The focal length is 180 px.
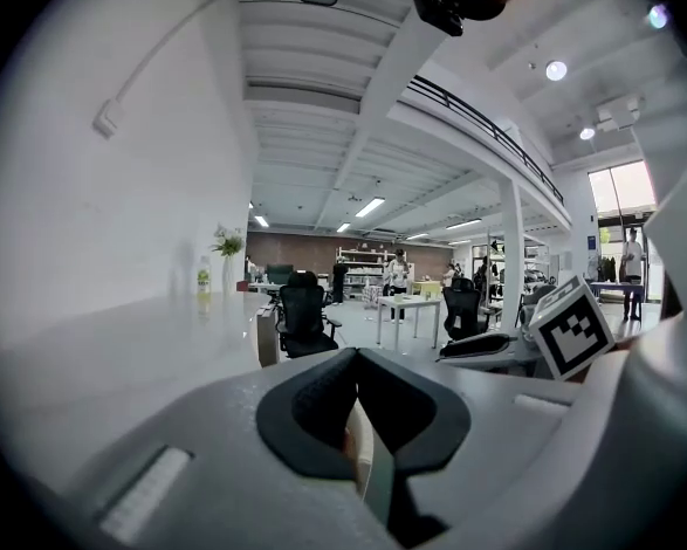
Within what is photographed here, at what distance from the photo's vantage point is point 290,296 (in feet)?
6.435

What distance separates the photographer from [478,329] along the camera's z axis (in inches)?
71.41

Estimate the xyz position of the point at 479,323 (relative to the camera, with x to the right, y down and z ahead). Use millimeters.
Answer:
(1700, 640, 1839)

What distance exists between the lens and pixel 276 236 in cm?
453.1

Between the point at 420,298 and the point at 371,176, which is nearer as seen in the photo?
the point at 420,298

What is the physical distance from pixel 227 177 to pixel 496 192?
449.1 cm

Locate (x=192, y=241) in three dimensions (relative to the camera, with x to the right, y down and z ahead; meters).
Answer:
(-0.938, -0.193, 0.899)

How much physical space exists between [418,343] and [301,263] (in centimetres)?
347.6

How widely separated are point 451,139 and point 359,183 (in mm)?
1982

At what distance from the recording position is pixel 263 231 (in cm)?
444.5

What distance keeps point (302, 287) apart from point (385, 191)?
2.793m

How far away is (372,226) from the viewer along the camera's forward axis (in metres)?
4.522

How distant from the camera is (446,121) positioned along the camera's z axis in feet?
4.544

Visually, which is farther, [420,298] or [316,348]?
[420,298]

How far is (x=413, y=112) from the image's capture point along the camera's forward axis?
131.0 centimetres

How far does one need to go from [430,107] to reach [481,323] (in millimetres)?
2612

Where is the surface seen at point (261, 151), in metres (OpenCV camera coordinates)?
(-1.234, -1.797, 2.131)

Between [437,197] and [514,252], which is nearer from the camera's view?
[514,252]

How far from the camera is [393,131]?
4.768 feet

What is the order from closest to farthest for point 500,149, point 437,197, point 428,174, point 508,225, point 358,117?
point 358,117 < point 500,149 < point 508,225 < point 428,174 < point 437,197

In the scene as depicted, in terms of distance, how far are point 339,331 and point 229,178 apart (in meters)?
2.902

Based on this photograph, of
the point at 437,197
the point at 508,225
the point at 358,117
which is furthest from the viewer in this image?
the point at 437,197

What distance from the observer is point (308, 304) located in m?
2.053
